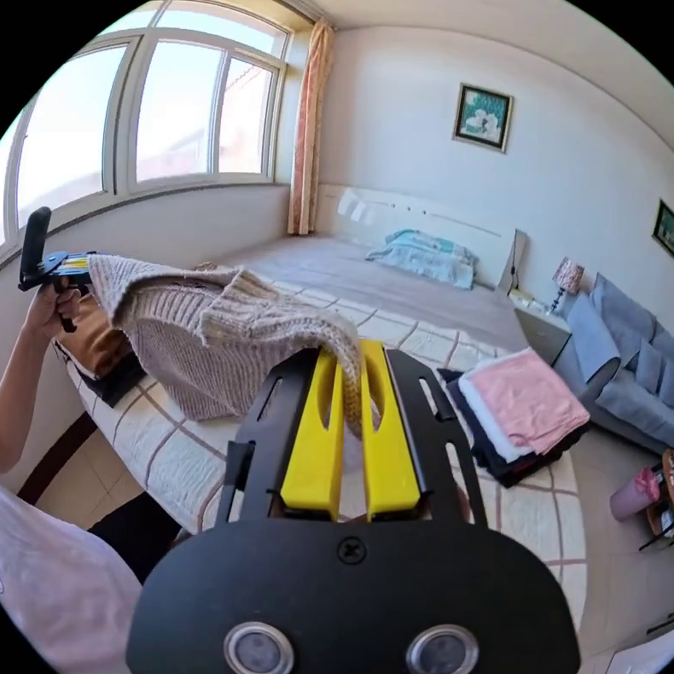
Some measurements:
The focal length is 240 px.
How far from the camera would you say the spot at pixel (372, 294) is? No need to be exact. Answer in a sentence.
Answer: The spot at pixel (372, 294) sits about 115 centimeters away.
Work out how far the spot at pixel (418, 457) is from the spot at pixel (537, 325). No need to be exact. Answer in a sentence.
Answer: That's roughly 192 centimeters.
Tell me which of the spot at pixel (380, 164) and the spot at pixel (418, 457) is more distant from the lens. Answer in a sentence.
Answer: The spot at pixel (380, 164) is further away.
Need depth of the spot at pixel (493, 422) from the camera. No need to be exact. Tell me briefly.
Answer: Looks like 43 centimeters.
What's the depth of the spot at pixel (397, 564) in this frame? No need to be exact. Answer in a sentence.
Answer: That's 3 centimeters.
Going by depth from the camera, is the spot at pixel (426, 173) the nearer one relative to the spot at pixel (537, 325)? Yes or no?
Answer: no
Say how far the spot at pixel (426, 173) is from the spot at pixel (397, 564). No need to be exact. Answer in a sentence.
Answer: It comes to 231 centimeters.
